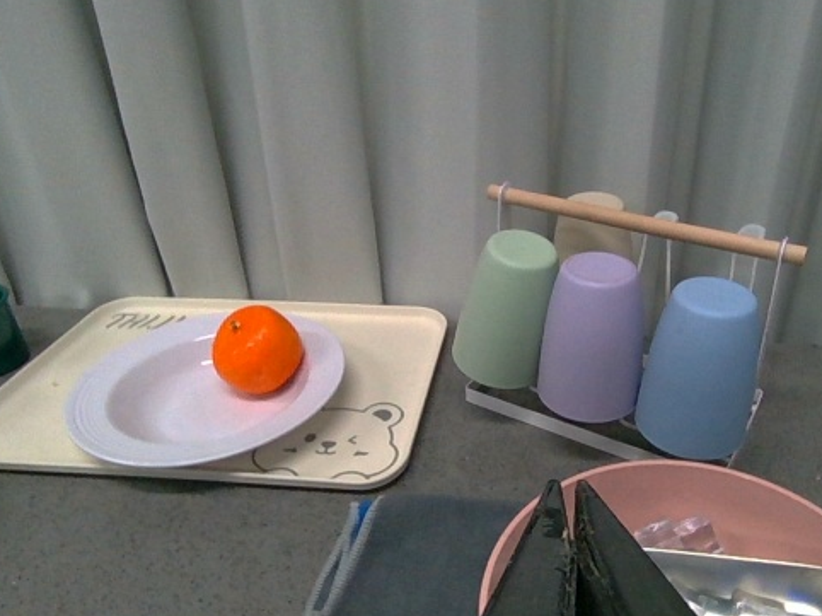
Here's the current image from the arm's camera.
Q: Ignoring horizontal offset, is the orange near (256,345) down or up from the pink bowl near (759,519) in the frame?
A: Up
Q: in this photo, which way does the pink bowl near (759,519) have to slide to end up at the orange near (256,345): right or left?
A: Left
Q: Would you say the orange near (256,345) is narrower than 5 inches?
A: Yes
